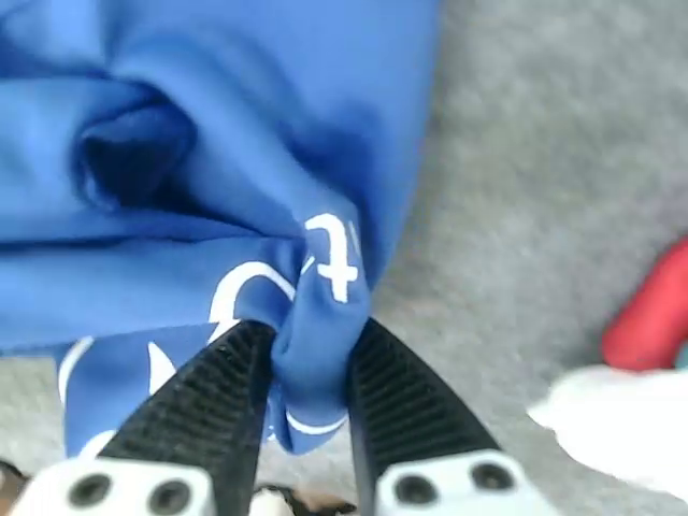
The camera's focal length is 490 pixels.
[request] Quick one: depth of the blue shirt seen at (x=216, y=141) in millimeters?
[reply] 121
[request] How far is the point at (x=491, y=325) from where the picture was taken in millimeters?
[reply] 176
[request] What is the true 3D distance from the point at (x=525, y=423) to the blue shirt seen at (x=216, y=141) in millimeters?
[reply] 177
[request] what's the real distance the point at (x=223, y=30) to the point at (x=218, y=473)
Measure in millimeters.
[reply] 93
